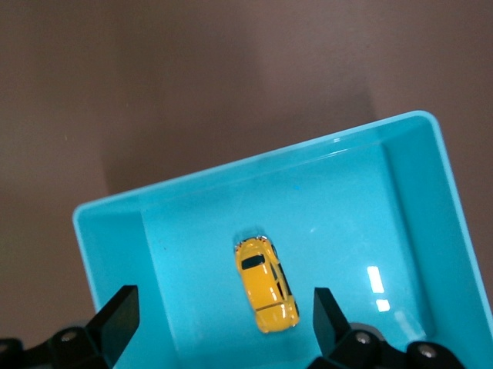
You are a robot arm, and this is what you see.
camera-to-turquoise bin at [357, 205] distance	13in
width of the yellow car at [266, 284] in scene	2in
camera-to-yellow car at [266, 284] distance	13in
est. length of the yellow car at [266, 284]	4in
